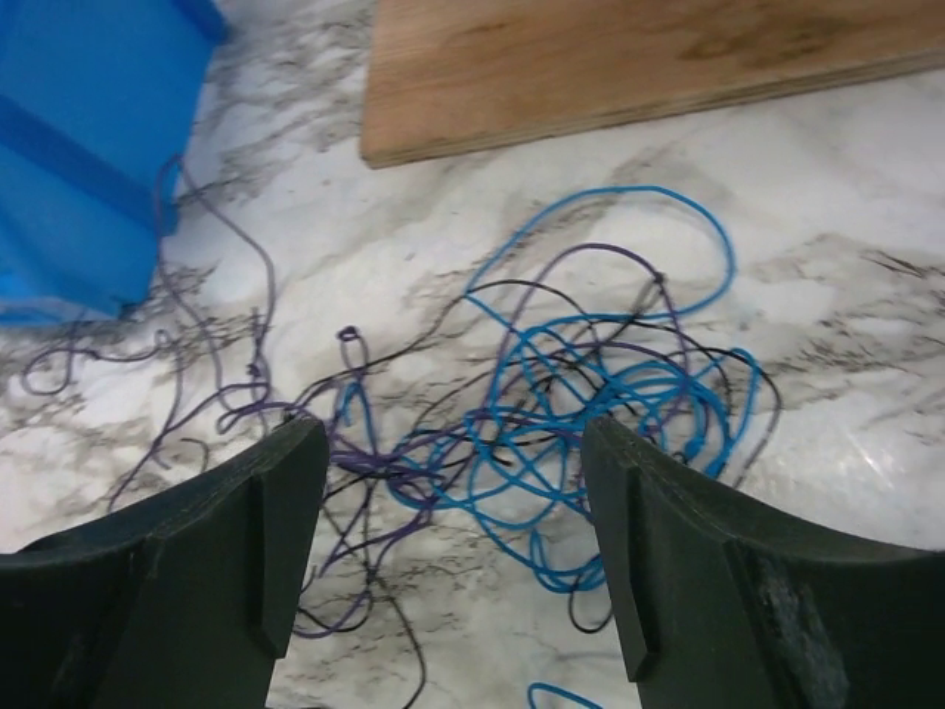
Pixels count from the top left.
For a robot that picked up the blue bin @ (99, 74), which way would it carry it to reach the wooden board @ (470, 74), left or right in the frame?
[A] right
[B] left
[A]
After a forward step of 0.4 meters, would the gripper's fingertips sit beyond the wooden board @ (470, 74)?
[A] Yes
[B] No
[A]
